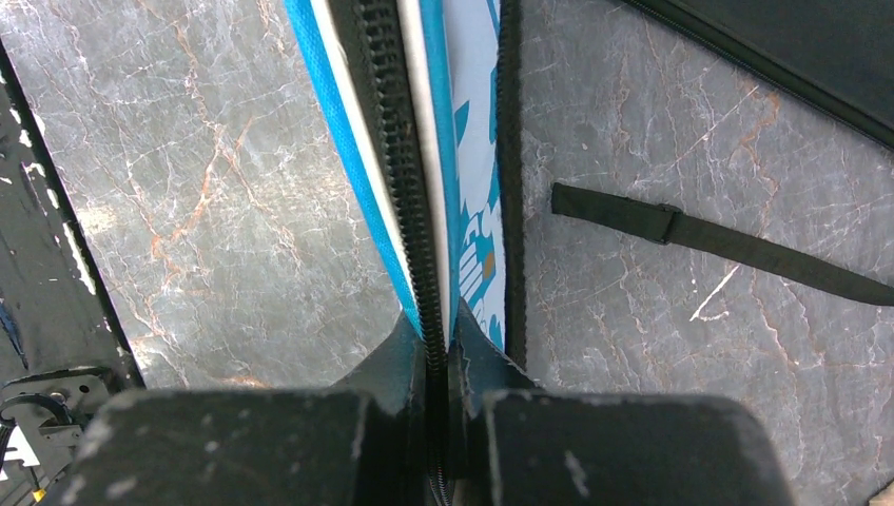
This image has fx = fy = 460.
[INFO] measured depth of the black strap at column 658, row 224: 27.1 cm
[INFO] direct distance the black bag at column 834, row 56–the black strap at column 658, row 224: 11.8 cm
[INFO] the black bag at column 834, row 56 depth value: 23.4 cm
